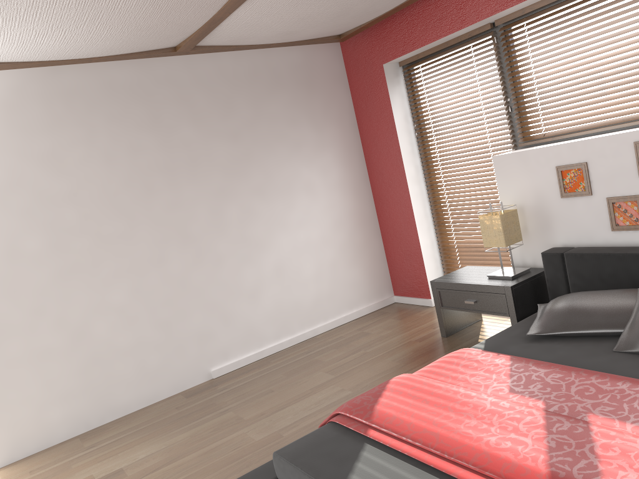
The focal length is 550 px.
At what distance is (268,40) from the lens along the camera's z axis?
13.0 feet

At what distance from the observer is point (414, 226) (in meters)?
4.77

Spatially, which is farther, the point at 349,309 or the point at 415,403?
the point at 349,309

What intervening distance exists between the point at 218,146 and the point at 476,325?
2.39 m

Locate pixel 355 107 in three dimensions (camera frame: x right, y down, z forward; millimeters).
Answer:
(325, -1197, 5017)

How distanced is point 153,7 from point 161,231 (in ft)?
5.74

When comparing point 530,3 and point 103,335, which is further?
point 103,335

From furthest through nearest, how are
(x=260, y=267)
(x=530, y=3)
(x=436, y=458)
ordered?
(x=260, y=267)
(x=530, y=3)
(x=436, y=458)

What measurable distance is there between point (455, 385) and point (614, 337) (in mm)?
850

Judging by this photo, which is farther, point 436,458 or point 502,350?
point 502,350

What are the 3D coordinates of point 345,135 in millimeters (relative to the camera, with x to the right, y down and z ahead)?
(233, -935, 4978)

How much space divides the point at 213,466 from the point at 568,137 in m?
2.93

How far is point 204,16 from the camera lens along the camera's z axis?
313 centimetres

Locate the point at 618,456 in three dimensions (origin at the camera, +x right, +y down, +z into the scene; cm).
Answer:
(88, 64, 163)

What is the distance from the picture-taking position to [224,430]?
3.29 metres

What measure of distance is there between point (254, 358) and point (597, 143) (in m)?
2.88

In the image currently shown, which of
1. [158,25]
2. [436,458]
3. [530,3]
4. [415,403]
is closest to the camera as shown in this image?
[436,458]

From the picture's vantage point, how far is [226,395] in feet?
12.6

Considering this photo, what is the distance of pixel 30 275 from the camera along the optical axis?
3603mm

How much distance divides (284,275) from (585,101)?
2.55 m

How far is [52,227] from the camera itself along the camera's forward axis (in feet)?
12.1

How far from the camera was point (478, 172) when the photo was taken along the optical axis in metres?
4.27

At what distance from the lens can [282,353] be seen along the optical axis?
4.49 m
